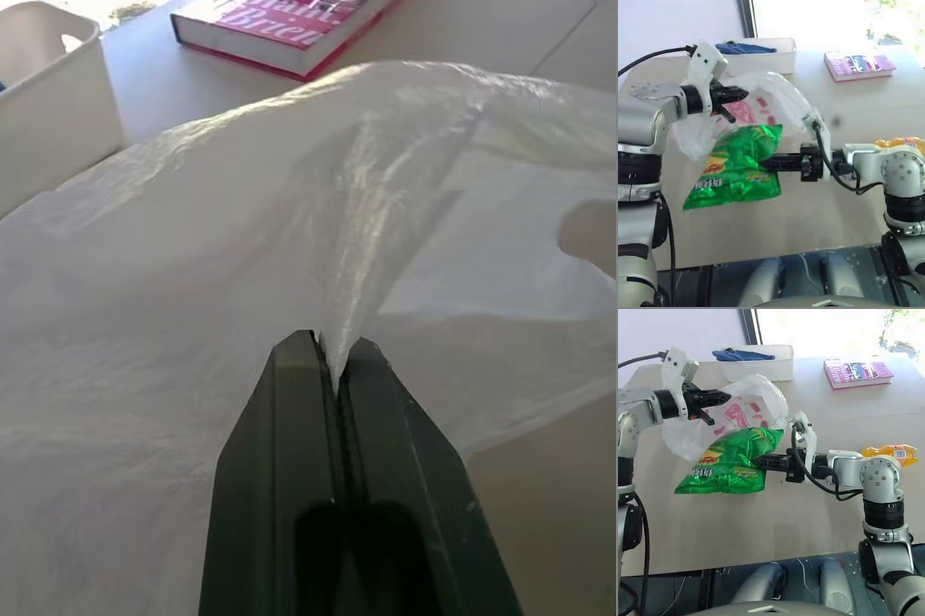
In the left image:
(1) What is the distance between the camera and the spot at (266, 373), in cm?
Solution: 7.4 cm
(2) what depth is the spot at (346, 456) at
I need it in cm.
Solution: 6.3 cm
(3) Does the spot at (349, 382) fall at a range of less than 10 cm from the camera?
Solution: Yep
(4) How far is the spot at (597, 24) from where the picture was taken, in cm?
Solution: 45.9 cm
